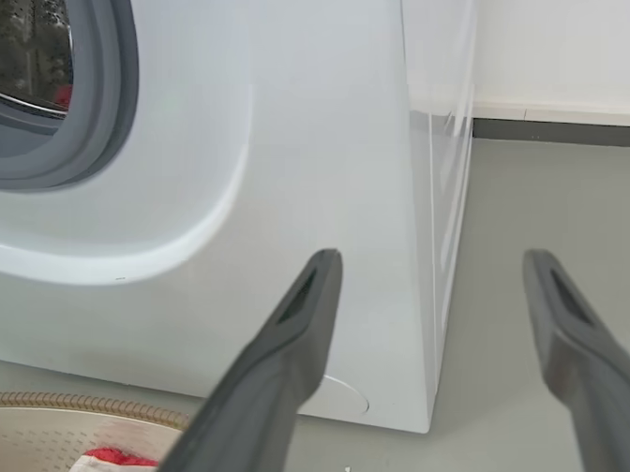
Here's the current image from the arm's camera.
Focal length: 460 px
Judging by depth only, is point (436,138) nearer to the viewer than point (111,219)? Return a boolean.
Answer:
true
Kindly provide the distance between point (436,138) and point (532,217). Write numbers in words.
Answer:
four hundred seventy-four millimetres
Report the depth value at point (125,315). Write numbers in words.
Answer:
four hundred thirty-seven millimetres
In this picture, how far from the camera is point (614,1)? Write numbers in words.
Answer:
six hundred thirteen millimetres
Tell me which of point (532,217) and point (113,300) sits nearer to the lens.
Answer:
point (113,300)
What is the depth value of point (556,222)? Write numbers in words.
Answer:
six hundred sixty-three millimetres
